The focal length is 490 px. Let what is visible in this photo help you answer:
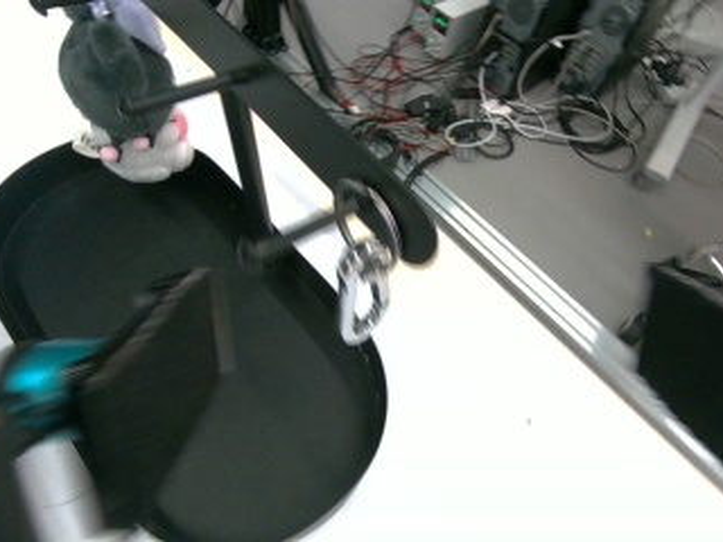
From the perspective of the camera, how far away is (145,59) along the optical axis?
0.25 m

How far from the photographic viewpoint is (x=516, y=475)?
0.28 m

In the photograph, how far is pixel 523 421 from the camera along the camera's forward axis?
297 millimetres

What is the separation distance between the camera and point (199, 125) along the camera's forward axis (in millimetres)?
405

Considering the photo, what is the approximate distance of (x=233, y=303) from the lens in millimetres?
320

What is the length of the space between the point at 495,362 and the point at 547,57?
4.485 feet

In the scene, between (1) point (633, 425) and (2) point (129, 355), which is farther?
(1) point (633, 425)

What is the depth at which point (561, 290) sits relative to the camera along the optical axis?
113.5cm

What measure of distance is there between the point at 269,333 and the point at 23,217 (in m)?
0.19

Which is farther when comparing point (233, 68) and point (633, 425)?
point (633, 425)

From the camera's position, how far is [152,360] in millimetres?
70

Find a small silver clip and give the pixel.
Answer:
[362, 296]

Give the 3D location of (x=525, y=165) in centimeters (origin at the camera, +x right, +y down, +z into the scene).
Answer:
(45.8, -29.3, 135.4)

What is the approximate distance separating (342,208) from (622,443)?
10.33 inches

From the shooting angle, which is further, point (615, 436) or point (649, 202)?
point (649, 202)

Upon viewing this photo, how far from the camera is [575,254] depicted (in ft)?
3.98

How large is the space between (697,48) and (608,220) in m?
0.93

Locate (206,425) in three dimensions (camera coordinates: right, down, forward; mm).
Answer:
(-87, 87, 279)
